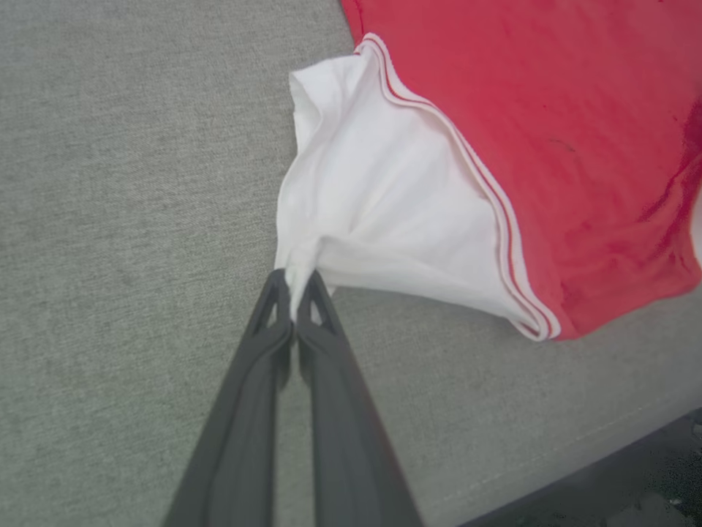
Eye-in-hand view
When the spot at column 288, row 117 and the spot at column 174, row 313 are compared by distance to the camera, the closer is the spot at column 174, row 313.
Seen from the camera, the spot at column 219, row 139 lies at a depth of 15.9 centimeters.
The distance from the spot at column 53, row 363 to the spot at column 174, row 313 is 4.7 centimeters.
